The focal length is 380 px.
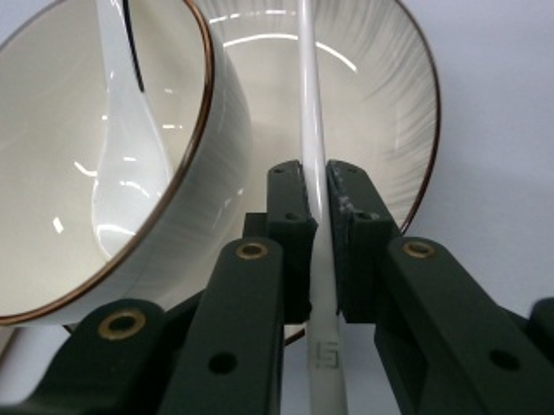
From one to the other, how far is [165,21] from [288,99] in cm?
6.3

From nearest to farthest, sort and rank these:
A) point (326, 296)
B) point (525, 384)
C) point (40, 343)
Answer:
point (525, 384) → point (326, 296) → point (40, 343)

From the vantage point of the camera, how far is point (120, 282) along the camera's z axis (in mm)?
95

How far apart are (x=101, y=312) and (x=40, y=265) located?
0.317 feet

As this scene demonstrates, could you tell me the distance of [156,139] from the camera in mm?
142

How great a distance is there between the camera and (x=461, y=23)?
162 mm

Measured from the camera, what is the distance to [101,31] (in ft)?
0.439

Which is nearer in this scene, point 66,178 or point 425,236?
point 425,236

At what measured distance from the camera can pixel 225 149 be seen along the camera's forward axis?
10.6 cm

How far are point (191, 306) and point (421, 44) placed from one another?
0.387ft

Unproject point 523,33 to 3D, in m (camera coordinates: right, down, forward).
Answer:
(0.102, -0.072, 0.151)

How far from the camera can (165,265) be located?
0.338 feet

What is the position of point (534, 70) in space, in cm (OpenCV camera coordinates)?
(10.2, -5.5, 14.4)

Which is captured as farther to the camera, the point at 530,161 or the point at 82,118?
the point at 82,118

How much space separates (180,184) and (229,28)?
12.6 cm

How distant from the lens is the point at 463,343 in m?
0.052

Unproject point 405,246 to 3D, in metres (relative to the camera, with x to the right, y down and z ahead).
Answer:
(0.026, 0.008, 0.076)

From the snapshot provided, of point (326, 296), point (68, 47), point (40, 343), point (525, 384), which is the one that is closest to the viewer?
point (525, 384)

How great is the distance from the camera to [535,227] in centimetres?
12.6

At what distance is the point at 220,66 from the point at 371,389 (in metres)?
0.118

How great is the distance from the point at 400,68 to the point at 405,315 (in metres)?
0.106

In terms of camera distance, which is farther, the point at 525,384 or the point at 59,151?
the point at 59,151

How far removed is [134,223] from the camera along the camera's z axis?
0.149m
